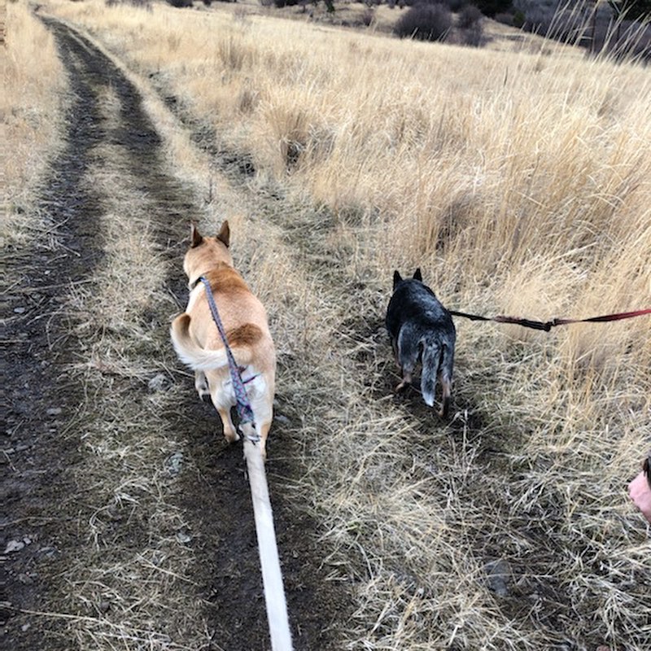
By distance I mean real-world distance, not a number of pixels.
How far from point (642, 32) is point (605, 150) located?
164 centimetres

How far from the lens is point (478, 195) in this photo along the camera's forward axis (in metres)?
4.57

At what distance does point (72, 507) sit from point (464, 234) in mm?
3627

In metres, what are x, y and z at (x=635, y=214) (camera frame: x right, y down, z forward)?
(2.49, -0.89, 3.94)

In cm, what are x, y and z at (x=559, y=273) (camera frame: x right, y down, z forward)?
(181, -41, 380)

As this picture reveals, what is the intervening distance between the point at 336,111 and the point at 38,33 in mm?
13435

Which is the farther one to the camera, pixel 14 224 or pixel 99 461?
pixel 14 224

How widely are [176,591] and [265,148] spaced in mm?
6428

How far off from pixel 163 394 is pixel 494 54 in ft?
42.8

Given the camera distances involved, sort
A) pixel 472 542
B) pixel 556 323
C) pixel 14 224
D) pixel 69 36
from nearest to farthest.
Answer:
1. pixel 472 542
2. pixel 556 323
3. pixel 14 224
4. pixel 69 36

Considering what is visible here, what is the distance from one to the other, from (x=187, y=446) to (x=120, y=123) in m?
8.26

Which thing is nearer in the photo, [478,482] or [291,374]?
[478,482]

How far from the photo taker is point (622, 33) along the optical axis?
5250 mm

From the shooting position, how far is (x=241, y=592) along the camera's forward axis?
6.70 ft

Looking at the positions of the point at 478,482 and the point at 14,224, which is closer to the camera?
the point at 478,482

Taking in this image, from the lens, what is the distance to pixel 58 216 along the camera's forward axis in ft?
17.5

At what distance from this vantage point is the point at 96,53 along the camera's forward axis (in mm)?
15797

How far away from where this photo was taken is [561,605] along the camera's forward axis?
208 cm

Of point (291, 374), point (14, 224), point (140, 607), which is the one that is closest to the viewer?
point (140, 607)

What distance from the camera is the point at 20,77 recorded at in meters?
9.62

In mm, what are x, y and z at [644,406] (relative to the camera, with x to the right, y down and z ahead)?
(1913, 486, 2947)

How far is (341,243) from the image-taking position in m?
5.18

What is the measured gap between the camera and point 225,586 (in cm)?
205
